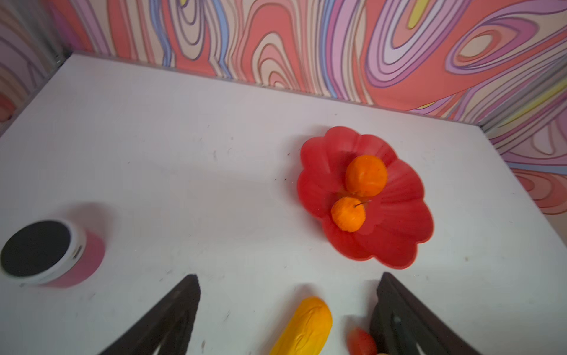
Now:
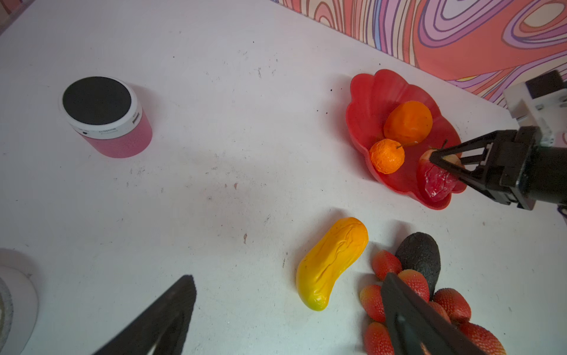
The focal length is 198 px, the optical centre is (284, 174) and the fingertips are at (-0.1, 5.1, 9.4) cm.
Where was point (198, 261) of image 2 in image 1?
out of view
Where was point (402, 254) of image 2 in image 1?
[375, 328]
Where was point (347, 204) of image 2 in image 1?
[314, 276]
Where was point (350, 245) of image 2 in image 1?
[310, 337]
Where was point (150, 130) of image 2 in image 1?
[103, 246]
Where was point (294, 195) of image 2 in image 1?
[255, 280]
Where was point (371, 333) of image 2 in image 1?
out of view
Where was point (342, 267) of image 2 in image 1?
out of view
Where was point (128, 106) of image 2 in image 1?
[67, 245]
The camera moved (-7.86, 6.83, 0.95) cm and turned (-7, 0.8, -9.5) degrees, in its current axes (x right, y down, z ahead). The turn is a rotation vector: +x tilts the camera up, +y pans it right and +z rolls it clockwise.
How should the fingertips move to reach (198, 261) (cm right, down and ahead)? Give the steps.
Match in image 1: out of view, so can't triangulate
Depth ≈ 21.8 cm
Right of the camera ≈ -9.5 cm
Down from the camera ≈ 8.9 cm
From the fingertips = (right, down, depth) − fingertips = (-9.5, 8.9, 21.8) − (-0.1, 5.1, 9.4) = (-9.4, 3.8, 12.4) cm
Is that point where the fingertips would close? no
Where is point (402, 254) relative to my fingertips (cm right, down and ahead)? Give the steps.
Match in image 1: (375, 328)
Lens distortion: small
Without the rotation = (375, 328) rotated by (7, -0.8, 9.5) degrees = (342, 303)
Shift in x = 342 − 402 = -60 px
Pixels from centre = 342 − 284 = 58 px
Depth = (focal length × move right − pixels from centre × move ahead) ÷ shift = (198 × (-7.86) − 58 × 0.95) ÷ (-60) = (-1556.28 − 55.1) ÷ (-60) = -1611.38 ÷ (-60) = 26.9 cm
Right of the camera ≈ 15.9 cm
Down from the camera ≈ 10.2 cm
From the fingertips = (right, down, depth) − fingertips = (15.9, 10.2, 26.9) − (-0.1, 5.1, 9.4) = (16.0, 5.1, 17.5) cm
Is that point where the fingertips would close? no
